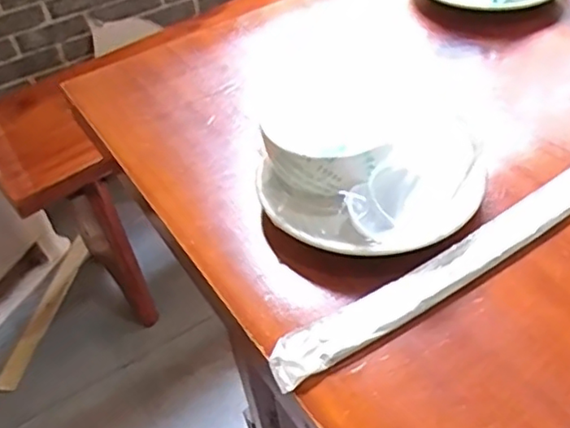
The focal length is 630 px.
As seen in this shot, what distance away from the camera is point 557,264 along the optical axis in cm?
37.3

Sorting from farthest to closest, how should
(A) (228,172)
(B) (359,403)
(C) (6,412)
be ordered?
1. (C) (6,412)
2. (A) (228,172)
3. (B) (359,403)

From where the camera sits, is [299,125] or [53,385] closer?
[299,125]

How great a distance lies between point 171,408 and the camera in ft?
3.777

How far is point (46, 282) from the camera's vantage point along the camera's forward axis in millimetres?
1362

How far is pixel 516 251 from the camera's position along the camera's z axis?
1.255ft

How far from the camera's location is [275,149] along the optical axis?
0.396m

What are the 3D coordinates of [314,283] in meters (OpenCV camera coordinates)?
(0.018, 0.042, 0.384)

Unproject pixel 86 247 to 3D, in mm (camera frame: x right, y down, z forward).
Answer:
(-433, 74, 1402)

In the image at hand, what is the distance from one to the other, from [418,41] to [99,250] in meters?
0.991

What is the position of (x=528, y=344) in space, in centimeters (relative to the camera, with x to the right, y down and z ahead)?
(13.4, 7.2, 33.9)

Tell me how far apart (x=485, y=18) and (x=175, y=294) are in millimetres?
897

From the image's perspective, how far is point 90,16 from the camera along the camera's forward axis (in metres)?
1.468

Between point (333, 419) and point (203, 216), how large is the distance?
7.16 inches

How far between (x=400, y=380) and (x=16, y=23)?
1.337 m

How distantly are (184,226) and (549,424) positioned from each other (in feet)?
0.853

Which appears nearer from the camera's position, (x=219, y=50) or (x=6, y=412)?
(x=219, y=50)

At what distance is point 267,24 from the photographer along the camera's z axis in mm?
629

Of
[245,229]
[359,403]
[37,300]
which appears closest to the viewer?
[359,403]

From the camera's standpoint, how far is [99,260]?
1404 mm

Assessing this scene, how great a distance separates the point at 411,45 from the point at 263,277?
0.306 metres

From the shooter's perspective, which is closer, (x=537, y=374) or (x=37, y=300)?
(x=537, y=374)

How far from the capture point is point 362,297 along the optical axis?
0.366m
